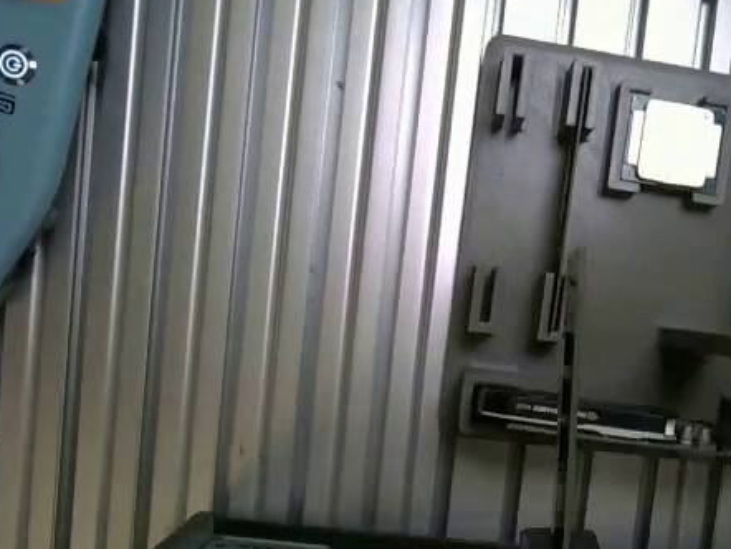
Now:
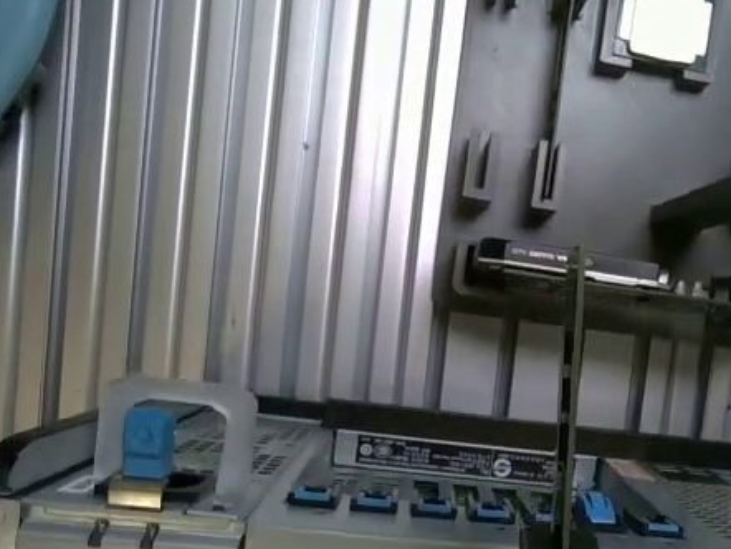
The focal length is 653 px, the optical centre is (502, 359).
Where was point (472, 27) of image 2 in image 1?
[477, 152]
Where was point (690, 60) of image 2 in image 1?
[699, 183]
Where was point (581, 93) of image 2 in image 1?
[588, 215]
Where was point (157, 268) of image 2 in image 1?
[166, 397]
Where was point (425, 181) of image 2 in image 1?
[432, 305]
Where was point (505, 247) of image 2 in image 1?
[509, 400]
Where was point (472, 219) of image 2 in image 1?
[478, 348]
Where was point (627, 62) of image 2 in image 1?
[635, 186]
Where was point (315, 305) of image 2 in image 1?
[322, 430]
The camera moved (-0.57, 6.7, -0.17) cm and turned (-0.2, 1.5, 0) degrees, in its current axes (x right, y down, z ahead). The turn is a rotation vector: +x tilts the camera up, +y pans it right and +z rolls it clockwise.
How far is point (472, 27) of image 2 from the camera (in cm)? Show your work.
Match in image 1: (477, 152)
Lens distortion: small
With the camera's turn undone = (477, 152) rotated by (0.2, -1.5, 0) degrees = (460, 149)
Disparity in y = 149 - 27 = 122 px
Pixels from centre = 149 - 359 = -210 px
Depth = (focal length * move down - pixels from centre * move ahead) / disparity = (653 * 6.7 - (-210) * (-0.17)) / 122 = (4375.1 - 35.7) / 122 = 4339.4 / 122 = 35.6 cm
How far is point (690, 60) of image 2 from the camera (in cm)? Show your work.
Match in image 1: (699, 183)
Lens distortion: small
With the camera's turn undone = (699, 183) rotated by (0.2, -1.5, 0) degrees = (681, 182)
Disparity in y = 182 - 60 = 122 px
Pixels from centre = 182 - 359 = -177 px
Depth = (focal length * move down - pixels from centre * move ahead) / disparity = (653 * 6.7 - (-177) * (-0.17)) / 122 = (4375.1 - 30.09) / 122 = 4345.01 / 122 = 35.6 cm
